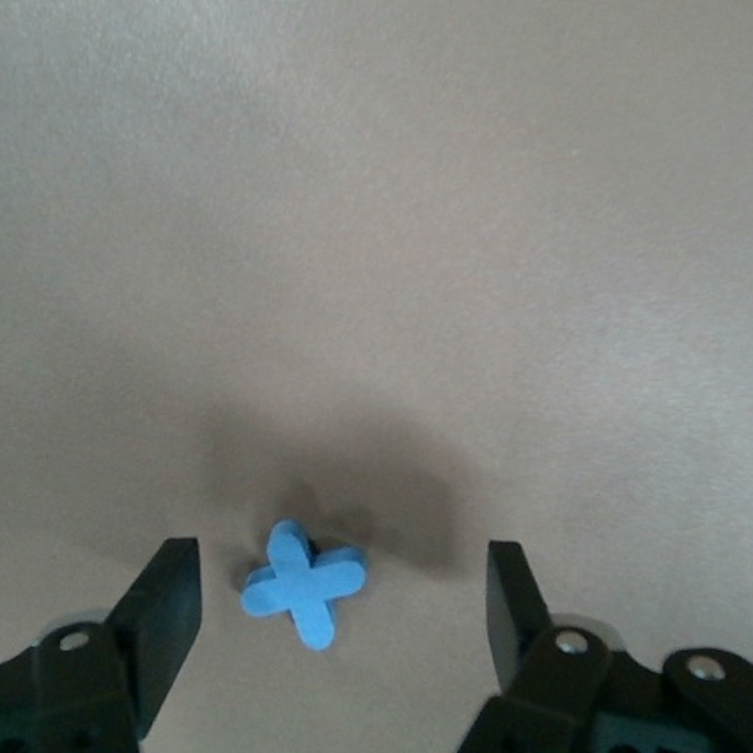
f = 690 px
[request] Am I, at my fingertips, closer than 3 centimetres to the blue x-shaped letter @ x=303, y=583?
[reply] Yes
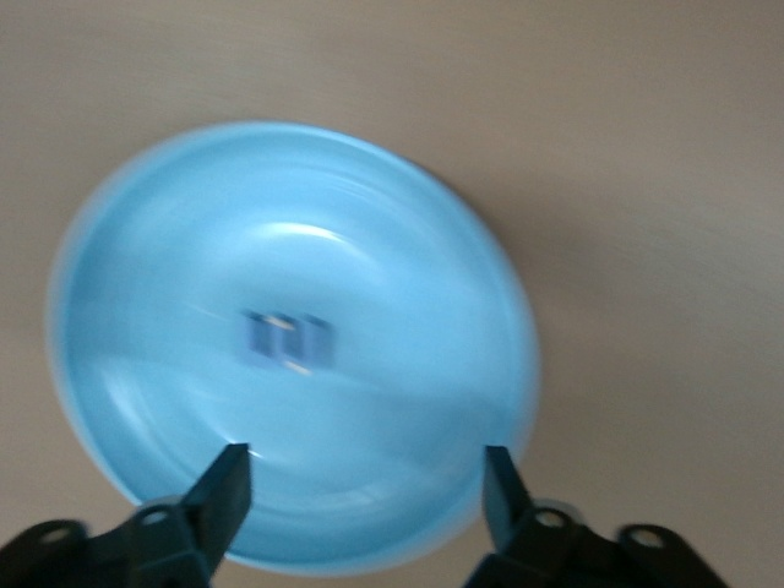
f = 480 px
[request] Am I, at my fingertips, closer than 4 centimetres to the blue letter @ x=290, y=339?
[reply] No
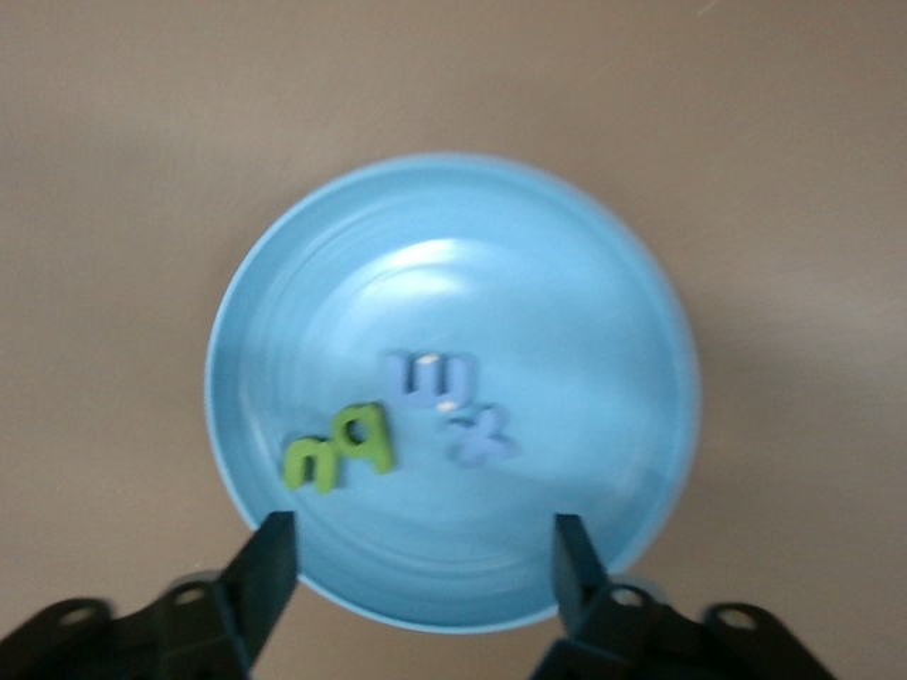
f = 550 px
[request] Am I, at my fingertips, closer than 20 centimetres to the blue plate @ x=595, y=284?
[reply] Yes
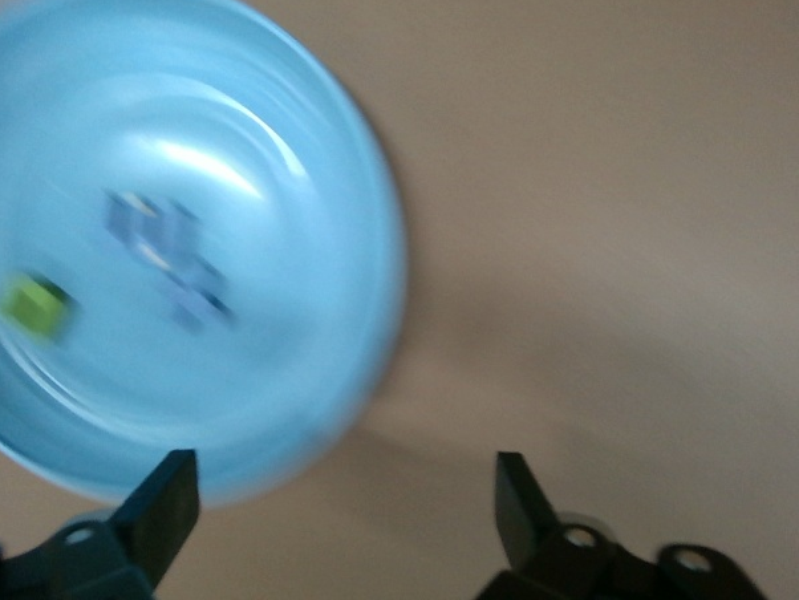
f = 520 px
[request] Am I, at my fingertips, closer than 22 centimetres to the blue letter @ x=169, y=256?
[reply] Yes
